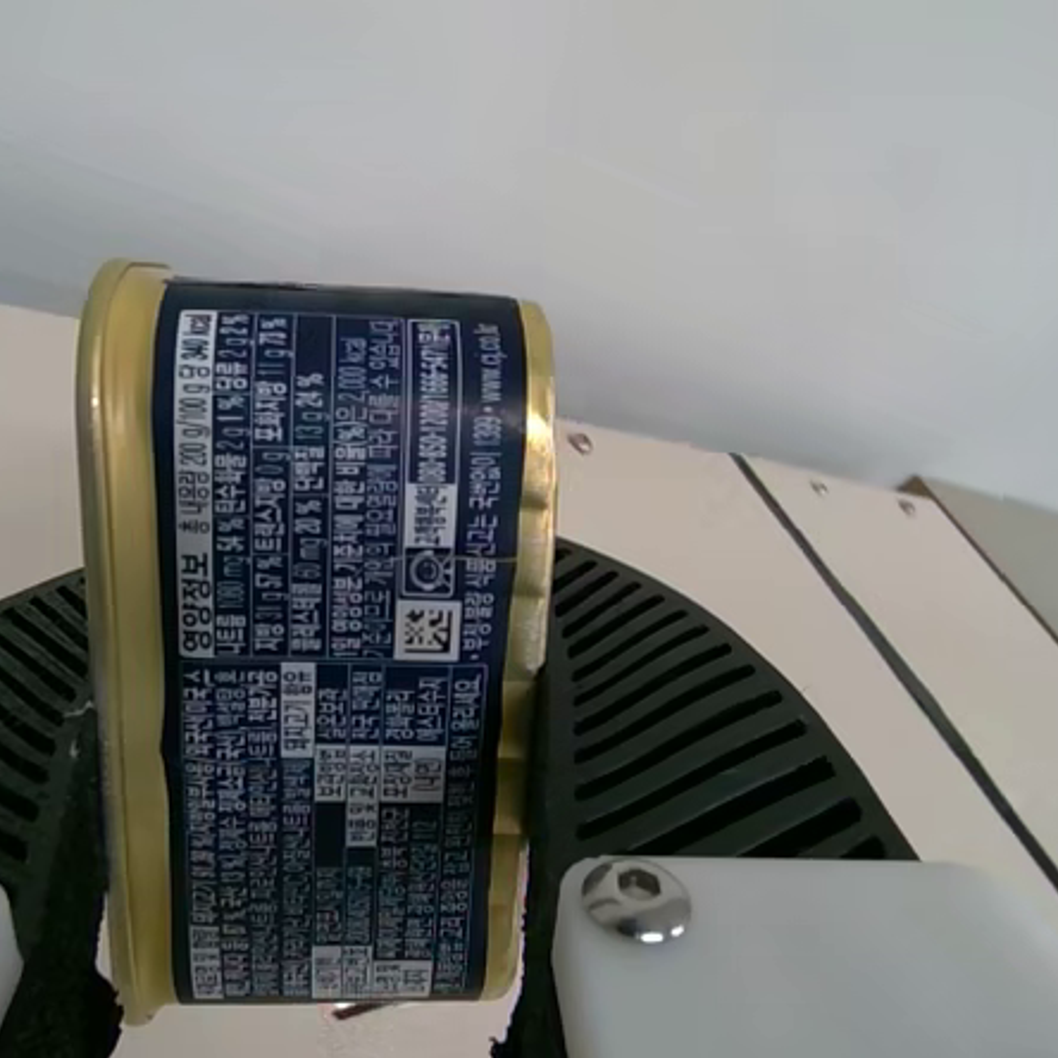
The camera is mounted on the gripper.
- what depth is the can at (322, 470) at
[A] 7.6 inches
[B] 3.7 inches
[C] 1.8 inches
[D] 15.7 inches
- [B]
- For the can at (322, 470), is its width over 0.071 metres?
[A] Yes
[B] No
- [B]
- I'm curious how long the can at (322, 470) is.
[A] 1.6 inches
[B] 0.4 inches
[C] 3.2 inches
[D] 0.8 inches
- [C]
